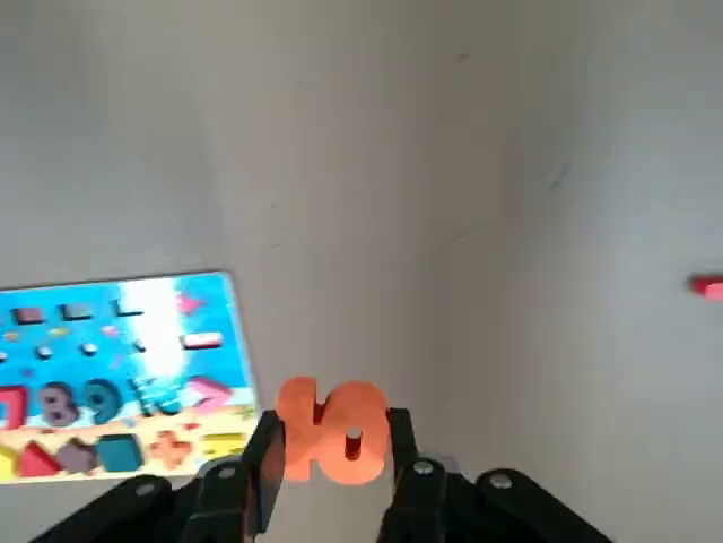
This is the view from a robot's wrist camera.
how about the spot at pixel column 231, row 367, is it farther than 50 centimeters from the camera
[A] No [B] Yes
[A]
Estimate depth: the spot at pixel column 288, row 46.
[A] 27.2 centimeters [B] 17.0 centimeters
[A]
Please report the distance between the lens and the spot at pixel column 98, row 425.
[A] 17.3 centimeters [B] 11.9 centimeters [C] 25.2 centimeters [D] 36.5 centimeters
[D]
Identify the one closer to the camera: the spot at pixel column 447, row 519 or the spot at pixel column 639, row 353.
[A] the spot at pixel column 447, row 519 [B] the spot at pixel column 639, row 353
[A]
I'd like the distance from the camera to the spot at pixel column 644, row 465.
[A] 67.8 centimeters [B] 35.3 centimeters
[B]
